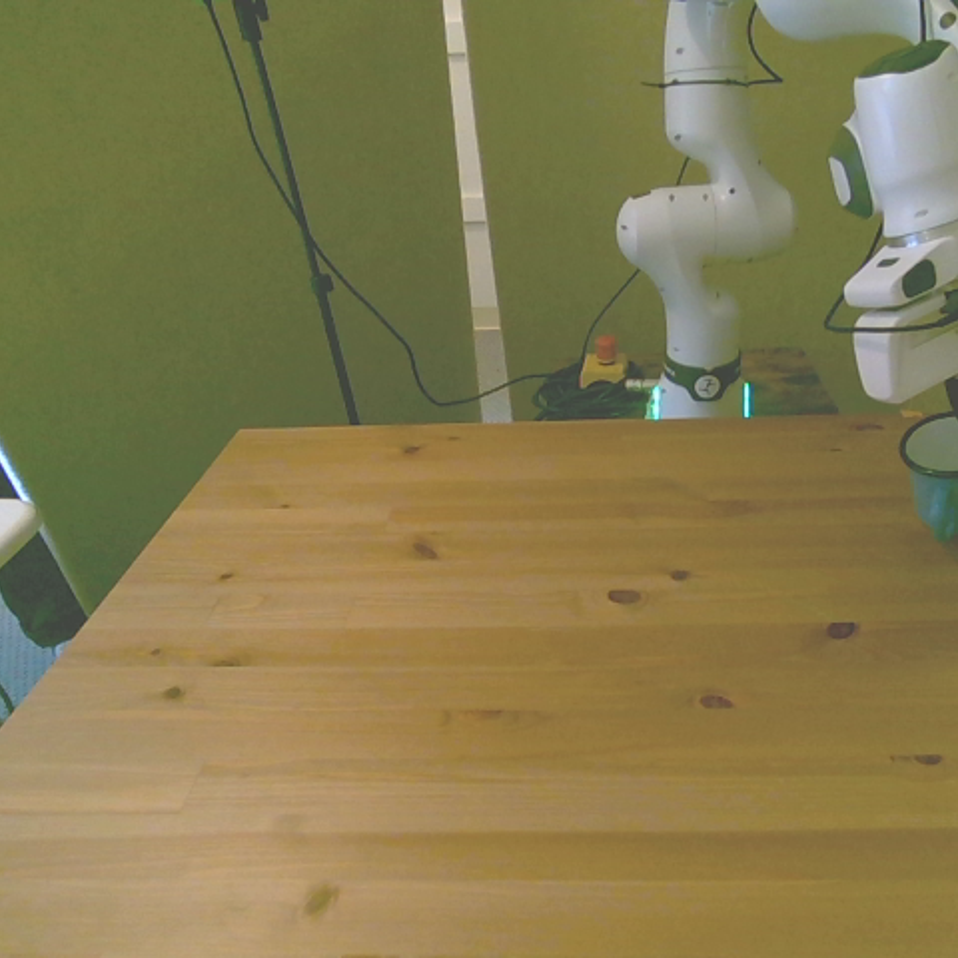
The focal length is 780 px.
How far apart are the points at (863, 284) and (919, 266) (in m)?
0.046
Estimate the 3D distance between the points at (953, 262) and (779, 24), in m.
0.348
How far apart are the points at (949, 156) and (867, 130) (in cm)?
6.5
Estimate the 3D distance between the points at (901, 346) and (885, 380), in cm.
2.9
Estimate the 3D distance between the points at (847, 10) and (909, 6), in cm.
5.6
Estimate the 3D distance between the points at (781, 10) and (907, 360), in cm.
39.0
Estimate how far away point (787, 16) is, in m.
0.767
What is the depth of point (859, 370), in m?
0.662
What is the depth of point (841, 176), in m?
0.681
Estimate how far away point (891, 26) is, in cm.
75.4
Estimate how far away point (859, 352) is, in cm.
65.3
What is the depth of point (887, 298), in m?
0.609
